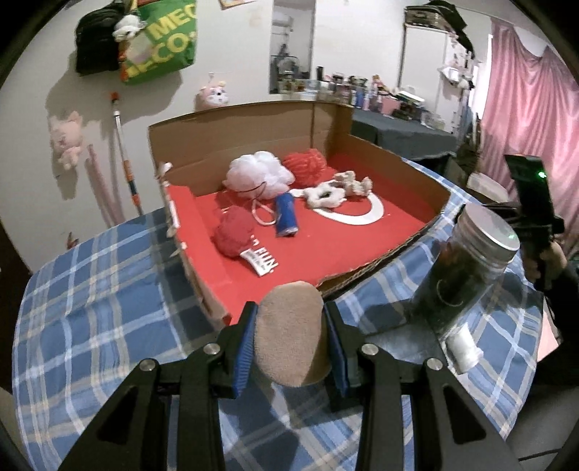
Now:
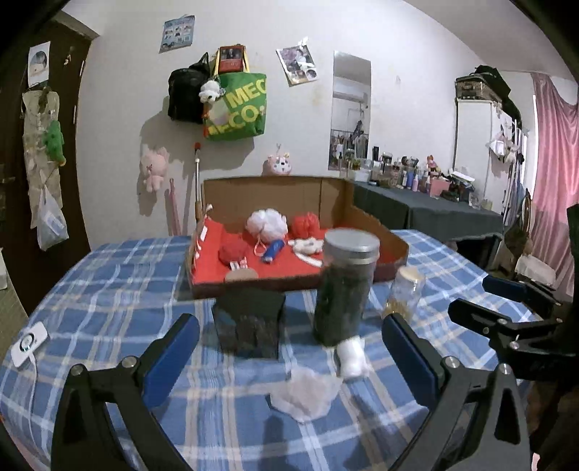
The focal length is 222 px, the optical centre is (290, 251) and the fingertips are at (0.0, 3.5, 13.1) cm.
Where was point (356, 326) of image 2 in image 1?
[468, 315]
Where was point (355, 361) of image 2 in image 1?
[470, 351]
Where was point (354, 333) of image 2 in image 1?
[464, 321]
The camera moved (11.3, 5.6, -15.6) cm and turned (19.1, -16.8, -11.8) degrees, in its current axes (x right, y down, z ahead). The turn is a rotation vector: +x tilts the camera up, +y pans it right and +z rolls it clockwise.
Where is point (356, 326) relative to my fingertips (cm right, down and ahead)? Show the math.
Match in image 1: (468, 315)
Lens distortion: too large to triangulate
Depth ~ 23.7 cm
Right of the camera ~ 7.6 cm
Down from the camera ~ 8.6 cm
Offset = (right, down, depth) - fingertips = (7.6, 8.6, 23.7) - (0.0, 3.5, 13.1) = (7.6, 5.1, 10.6) cm
Between the fingers? no
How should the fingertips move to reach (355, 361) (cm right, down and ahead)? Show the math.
Match in image 1: (470, 351)
Lens distortion: too large to triangulate
Depth ~ 20.3 cm
Right of the camera ~ 6.8 cm
Down from the camera ~ 11.4 cm
Offset = (right, down, depth) - fingertips = (6.8, 11.4, 20.3) - (0.0, 3.5, 13.1) = (6.8, 7.9, 7.2) cm
Between the fingers? no
